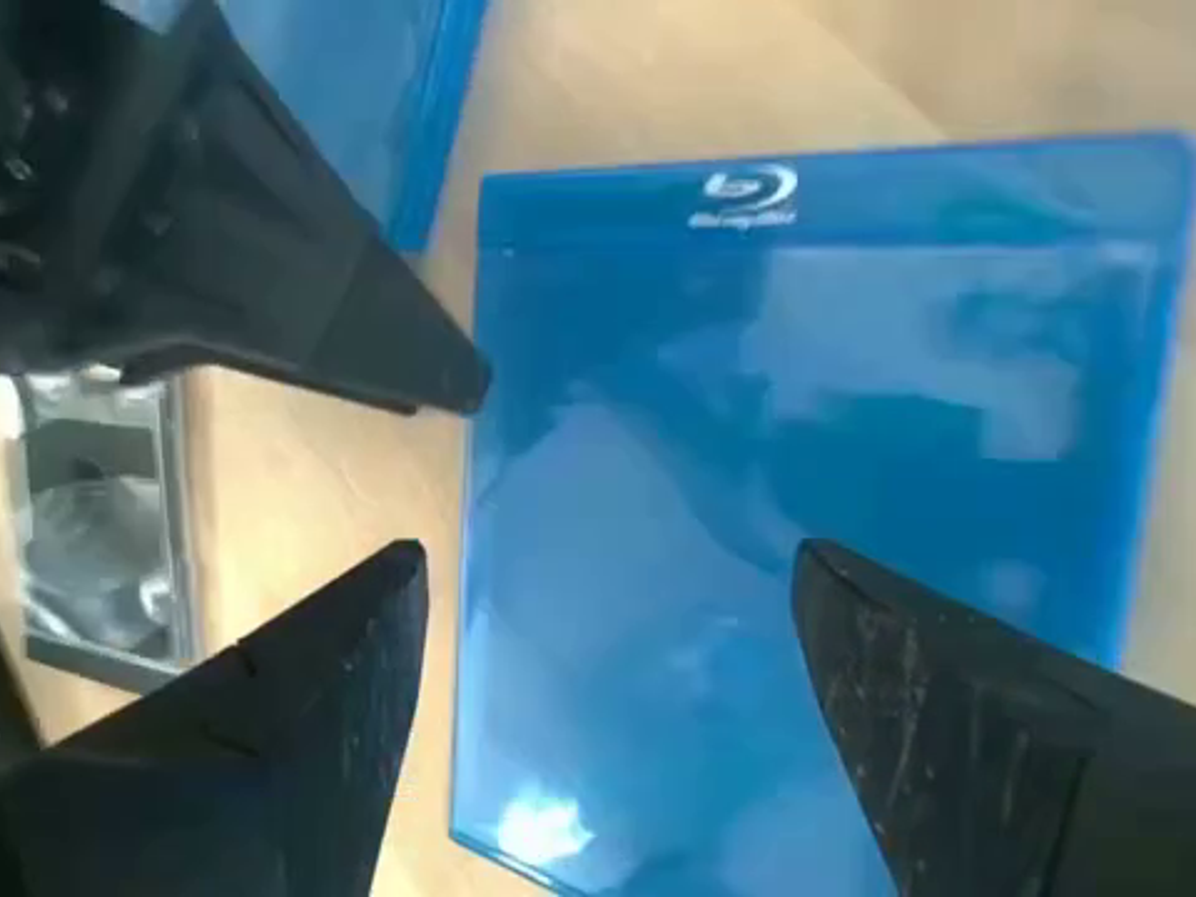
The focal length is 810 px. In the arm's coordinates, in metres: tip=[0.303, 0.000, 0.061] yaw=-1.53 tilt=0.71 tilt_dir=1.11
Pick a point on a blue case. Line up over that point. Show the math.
Blue case: pixel (823, 345)
Where the gripper would land: (787, 527)
Gap right in the image ≈ 0.006 m
Gap up in the image ≈ 0.036 m
Image right, in the arm's axes = (cos(yaw), sin(yaw)) = (cos(-1.53), sin(-1.53)) = (0.041, -0.999)
Image up, in the arm's axes = (-sin(yaw), cos(yaw)) = (0.999, 0.041)
Move = gap right × image right + gap up × image up = 0.006 × (0.041, -0.999) + 0.036 × (0.999, 0.041) = (0.036, -0.005) m
New position = tip + move = (0.303, 0.000) + (0.036, -0.005) = (0.339, -0.005) m
Length of the move = √(0.036² + (-0.005)²) = 0.036 m
Lined up already (within 0.02 m)? 0.036 ≥ 0.02, so no
